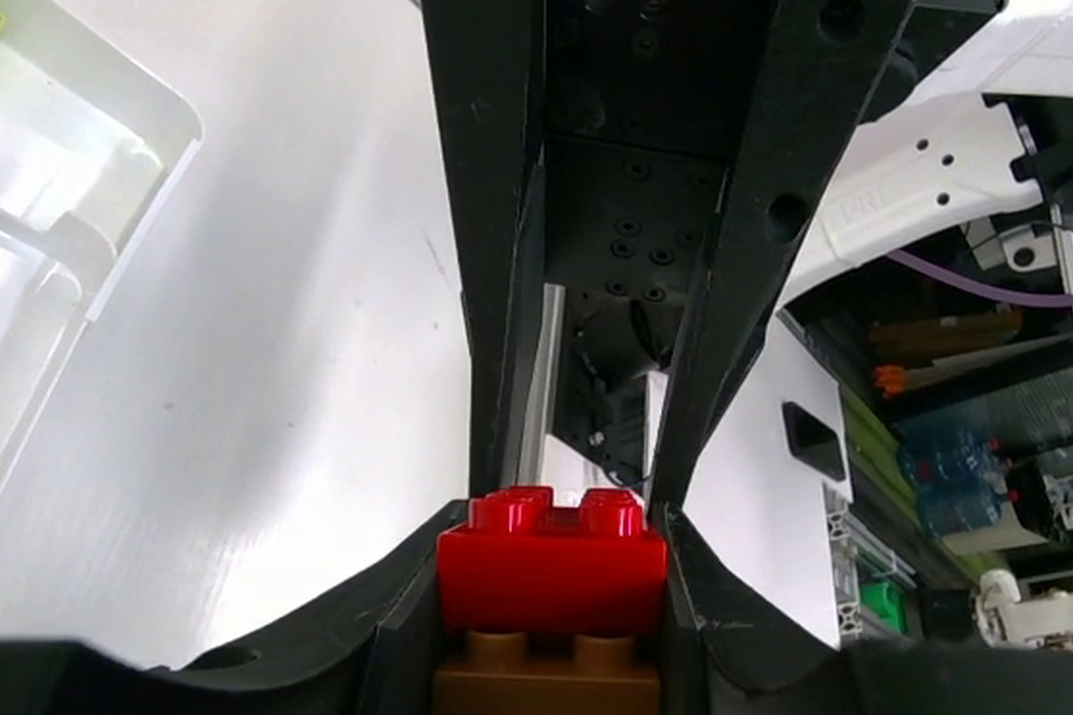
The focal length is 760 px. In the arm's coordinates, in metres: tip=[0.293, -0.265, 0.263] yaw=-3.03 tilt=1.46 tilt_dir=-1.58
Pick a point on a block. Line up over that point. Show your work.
Block: at (506, 690)
Going straight down, the gripper lands at: (101, 692)
Gap right in the picture ≈ -0.024 m, ignoring height (the point only appears right of the landing spot because of the viewpoint)
Gap up in the picture ≈ -0.039 m
Picture right, in the arm's axes = (cos(yaw), sin(yaw)) = (cos(-3.03), sin(-3.03)) = (-0.994, -0.111)
Picture up, in the arm's axes = (-sin(yaw), cos(yaw)) = (0.111, -0.994)
Move = gap right · picture right + gap up · picture up = -0.024 · (-0.994, -0.111) + (-0.039) · (0.111, -0.994) = (0.020, 0.041) m
Target = tip + move = (0.293, -0.265) + (0.020, 0.041) = (0.313, -0.224) m
Distance to move = √(0.020² + 0.041²) = 0.046 m
Lined up already (within 0.02 m)? 0.046 ≥ 0.02, so no
